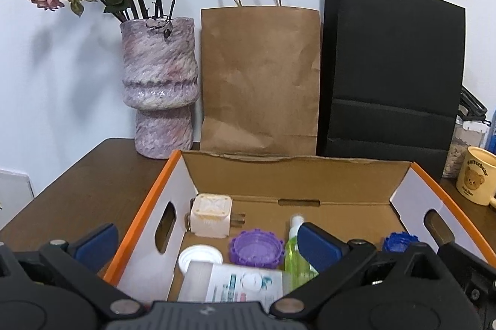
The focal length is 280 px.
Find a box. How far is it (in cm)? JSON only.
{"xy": [368, 199], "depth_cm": 34.7}
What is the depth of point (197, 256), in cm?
25.3
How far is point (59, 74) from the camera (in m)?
0.581
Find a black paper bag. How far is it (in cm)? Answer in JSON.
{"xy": [393, 45], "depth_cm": 33.8}
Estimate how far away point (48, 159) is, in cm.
69.2
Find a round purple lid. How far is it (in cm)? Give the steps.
Pixel: (259, 249)
Edge pixels: (229, 245), (284, 250)
Apparent size = √((284 - 229)² + (250 - 245)²) = 55 px
Real size ≈ 5.4 cm
Distance = focal length × real size / apparent size = 280 × 5.4 / 55 = 27.5 cm
